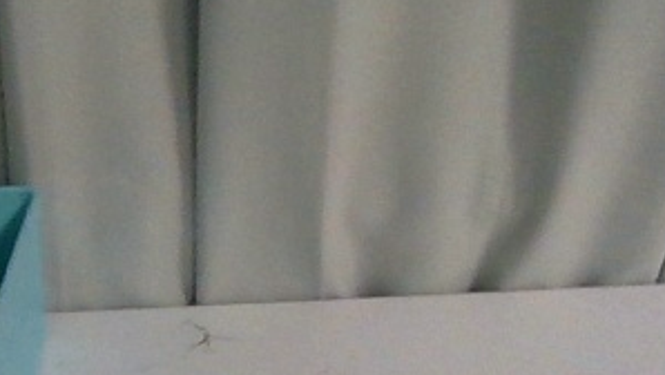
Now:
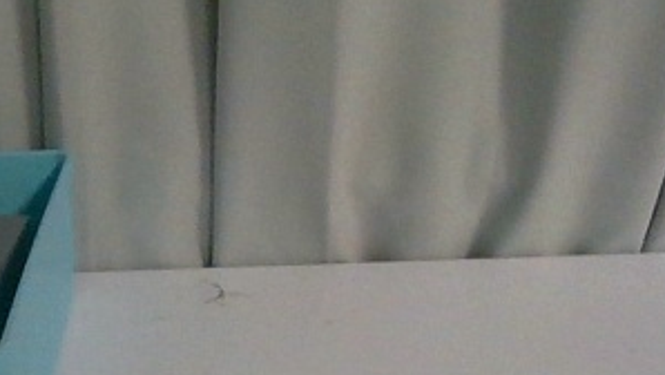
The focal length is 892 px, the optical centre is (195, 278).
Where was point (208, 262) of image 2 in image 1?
[191, 300]
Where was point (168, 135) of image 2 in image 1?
[145, 166]
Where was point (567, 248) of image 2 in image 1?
[580, 280]
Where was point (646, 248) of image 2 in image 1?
[663, 278]
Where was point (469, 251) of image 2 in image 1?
[473, 283]
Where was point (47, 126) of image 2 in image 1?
[11, 154]
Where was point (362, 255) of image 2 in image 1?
[358, 290]
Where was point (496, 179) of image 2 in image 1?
[503, 207]
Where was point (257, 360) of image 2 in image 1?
out of view
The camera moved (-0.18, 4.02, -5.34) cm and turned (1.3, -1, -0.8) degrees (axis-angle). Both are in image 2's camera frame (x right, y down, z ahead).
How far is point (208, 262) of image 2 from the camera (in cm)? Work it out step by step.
In image 1: (191, 300)
Lens distortion: small
With the camera's turn undone = (191, 300) rotated by (-1.3, 1, 0.8) degrees = (206, 320)
Shift in y = 320 - 262 = 58 px
Pixels from centre = 320 - 278 = 42 px
Depth = (focal length * move down - pixels from centre * move ahead) / shift = (892 * 4.02 - 42 * (-5.34)) / 58 = (3585.84 - (-224.28)) / 58 = 3810.12 / 58 = 65.7 cm
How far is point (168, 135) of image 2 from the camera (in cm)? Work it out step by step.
In image 1: (145, 166)
Lens distortion: small
With the camera's turn undone = (145, 166) rotated by (-1.3, 1, 0.8) degrees = (162, 186)
Shift in y = 186 - 135 = 51 px
Pixels from centre = 186 - 278 = -92 px
Depth = (focal length * move down - pixels from centre * move ahead) / shift = (892 * 4.02 - (-92) * (-5.34)) / 51 = (3585.84 - 491.28) / 51 = 3094.56 / 51 = 60.7 cm
